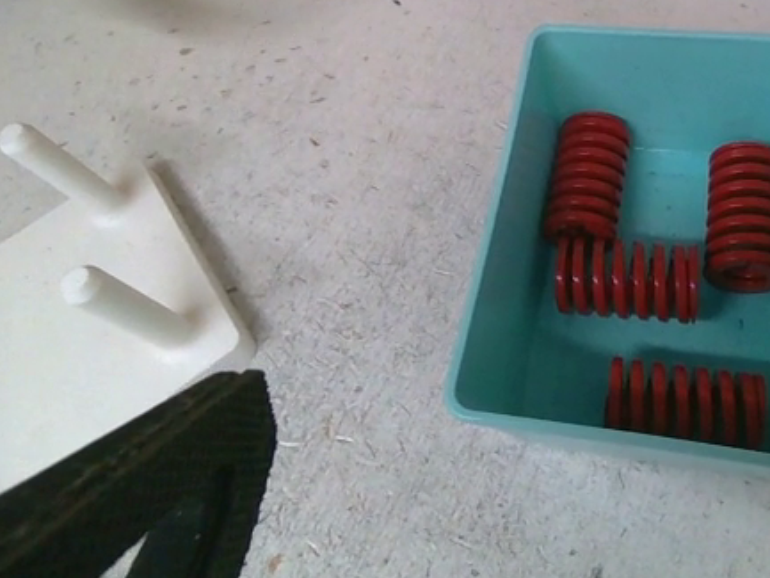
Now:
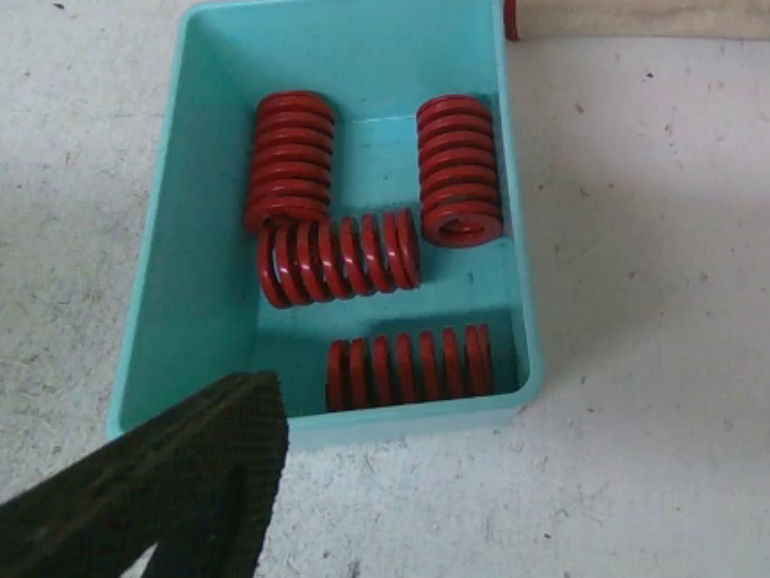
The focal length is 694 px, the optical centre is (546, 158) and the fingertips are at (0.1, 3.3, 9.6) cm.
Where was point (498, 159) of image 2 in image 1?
out of view
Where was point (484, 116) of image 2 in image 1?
out of view
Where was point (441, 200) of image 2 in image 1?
[731, 244]
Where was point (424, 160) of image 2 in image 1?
[717, 202]
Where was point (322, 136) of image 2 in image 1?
[620, 159]
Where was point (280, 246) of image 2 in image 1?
[575, 256]
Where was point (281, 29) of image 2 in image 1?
[609, 56]
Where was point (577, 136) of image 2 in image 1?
out of view
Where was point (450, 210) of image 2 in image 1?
[738, 256]
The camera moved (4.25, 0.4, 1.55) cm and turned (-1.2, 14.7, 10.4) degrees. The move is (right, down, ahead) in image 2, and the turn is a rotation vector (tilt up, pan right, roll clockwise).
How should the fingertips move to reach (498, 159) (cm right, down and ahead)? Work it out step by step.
Same point in image 1: out of view, so can't triangulate
Depth ≈ 24.8 cm
Right of the camera = (x − centre x) × depth ÷ focal length = (498 − 546) × 24.8 ÷ 694 = -1.7 cm
Down from the camera = (y − centre y) × depth ÷ focal length = (159 − 158) × 24.8 ÷ 694 = 0.0 cm
From the fingertips = (right, down, depth) − fingertips = (-1.7, 0.0, 24.8) − (0.1, 3.3, 9.6) = (-1.8, -3.3, 15.2) cm
If I closed now, would that point be between the fingertips? no
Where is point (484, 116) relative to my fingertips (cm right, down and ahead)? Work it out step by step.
Same point in image 1: out of view, so can't triangulate
Depth ≈ 26.6 cm
Right of the camera = (x − centre x) × depth ÷ focal length = (484 − 546) × 26.6 ÷ 694 = -2.4 cm
Down from the camera = (y − centre y) × depth ÷ focal length = (116 − 158) × 26.6 ÷ 694 = -1.6 cm
From the fingertips = (right, down, depth) − fingertips = (-2.4, -1.6, 26.6) − (0.1, 3.3, 9.6) = (-2.5, -4.9, 17.0) cm
If I closed now, would that point be between the fingertips? no
